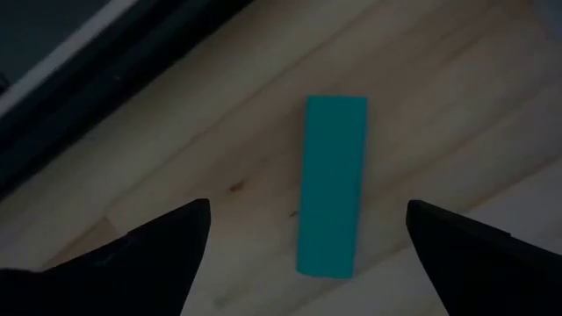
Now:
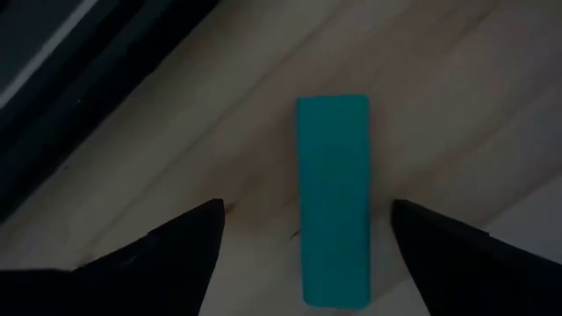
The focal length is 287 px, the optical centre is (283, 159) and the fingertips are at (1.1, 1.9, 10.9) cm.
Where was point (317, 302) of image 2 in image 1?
[308, 272]
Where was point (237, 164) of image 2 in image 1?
[248, 148]
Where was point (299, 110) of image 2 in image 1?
[308, 106]
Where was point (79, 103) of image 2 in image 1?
[119, 79]
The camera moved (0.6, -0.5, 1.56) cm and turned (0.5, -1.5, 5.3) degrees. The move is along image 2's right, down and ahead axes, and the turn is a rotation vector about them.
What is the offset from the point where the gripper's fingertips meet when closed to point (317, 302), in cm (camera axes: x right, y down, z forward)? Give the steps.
Same point in image 1: (308, 272)
Lens distortion: small
Corrected for the turn = (308, 272) rotated by (-0.5, 1.5, -5.3) degrees = (326, 272)
Disparity in y = 272 - 302 = -30 px
Pixels from centre = 272 - 159 = 113 px
Depth = (focal length * move down - pixels from centre * move ahead) / disparity = (287 * (-0.5) - 113 * 1.56) / (-30) = (-143.5 - 176.28) / (-30) = -319.78 / (-30) = 10.7 cm
Right of the camera = (x - centre x) * depth / focal length = (317 - 283) * 10.7 / 287 = 1.3 cm
Down from the camera = (y - centre y) * depth / focal length = (302 - 159) * 10.7 / 287 = 5.3 cm
From the fingertips = (right, down, depth) - fingertips = (1.3, 5.3, 10.7) - (1.1, 1.9, 10.9) = (0.2, 3.4, -0.2) cm
Between the fingers? no
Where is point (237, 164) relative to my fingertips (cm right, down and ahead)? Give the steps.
Same point in image 1: (248, 148)
Lens distortion: small
Corrected for the turn = (248, 148) rotated by (-0.5, 1.5, -5.3) degrees = (255, 153)
Disparity in x = 255 - 237 = 18 px
Pixels from centre = 255 - 283 = -28 px
Depth = (focal length * move right - pixels from centre * move ahead) / disparity = (287 * 0.6 - (-28) * 1.56) / 18 = (172.2 - (-43.68)) / 18 = 215.88 / 18 = 12.0 cm
Right of the camera = (x - centre x) * depth / focal length = (237 - 283) * 12.0 / 287 = -1.9 cm
Down from the camera = (y - centre y) * depth / focal length = (164 - 159) * 12.0 / 287 = 0.2 cm
From the fingertips = (right, down, depth) - fingertips = (-1.9, 0.2, 12.0) - (1.1, 1.9, 10.9) = (-3.0, -1.7, 1.1) cm
Between the fingers? no
